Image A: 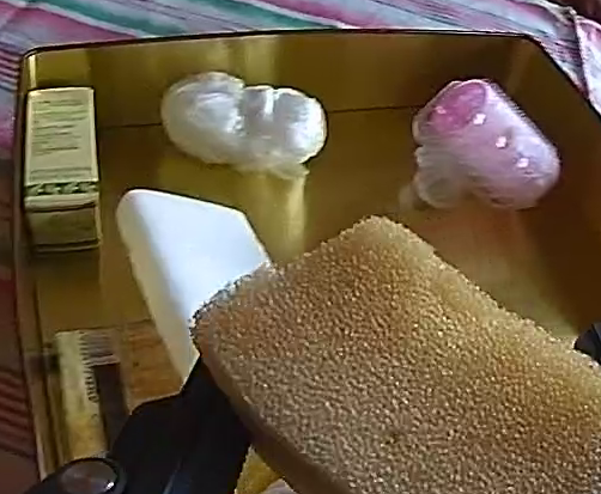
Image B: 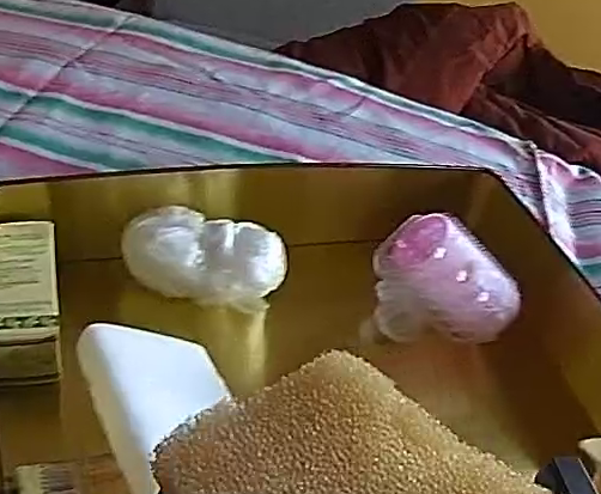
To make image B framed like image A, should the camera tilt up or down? down
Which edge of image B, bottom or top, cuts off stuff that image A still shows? bottom
